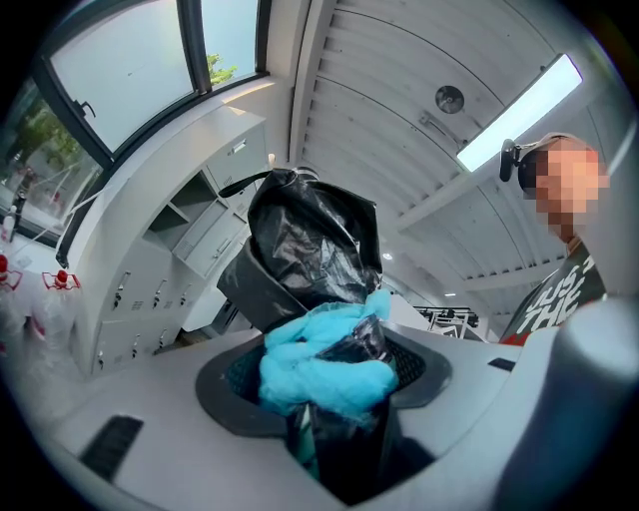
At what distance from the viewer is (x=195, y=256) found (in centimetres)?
70.7

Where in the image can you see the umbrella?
[311, 256]

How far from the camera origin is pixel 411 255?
251.3 centimetres

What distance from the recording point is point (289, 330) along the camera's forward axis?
8.6cm

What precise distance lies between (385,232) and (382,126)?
5.331 ft

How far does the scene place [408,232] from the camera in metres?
2.161

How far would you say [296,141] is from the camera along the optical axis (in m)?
1.716

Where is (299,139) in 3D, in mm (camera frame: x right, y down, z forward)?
(-283, -1526, 1719)

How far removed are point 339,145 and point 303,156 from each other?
702 mm

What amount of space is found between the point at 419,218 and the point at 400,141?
0.994m

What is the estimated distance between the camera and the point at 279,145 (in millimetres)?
1640

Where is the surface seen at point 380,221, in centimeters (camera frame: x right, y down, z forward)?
(100.8, -53.8, 237.8)

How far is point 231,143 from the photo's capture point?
0.614 meters

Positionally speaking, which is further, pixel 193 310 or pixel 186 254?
pixel 193 310

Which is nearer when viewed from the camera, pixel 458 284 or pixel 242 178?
pixel 242 178

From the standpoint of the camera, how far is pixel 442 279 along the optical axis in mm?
2522

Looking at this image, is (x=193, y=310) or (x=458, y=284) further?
(x=458, y=284)

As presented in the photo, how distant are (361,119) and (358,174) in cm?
72.7
